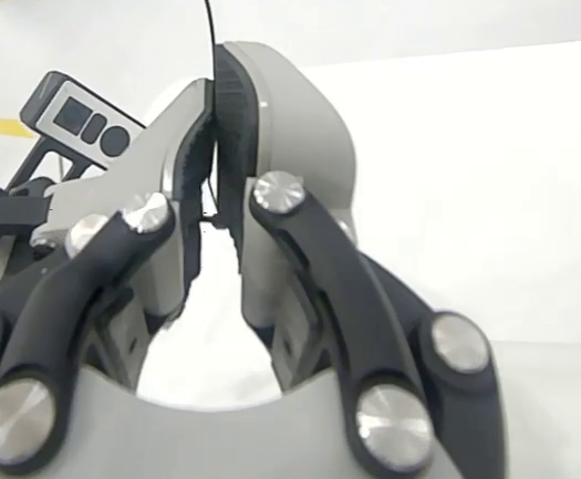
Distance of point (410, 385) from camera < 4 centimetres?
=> No
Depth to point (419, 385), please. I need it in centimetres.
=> 7.4
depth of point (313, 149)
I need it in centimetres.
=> 9.9
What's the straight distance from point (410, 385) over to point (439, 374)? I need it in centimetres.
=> 0.5
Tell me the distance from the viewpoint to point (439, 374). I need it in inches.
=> 3.0
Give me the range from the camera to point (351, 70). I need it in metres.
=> 0.457
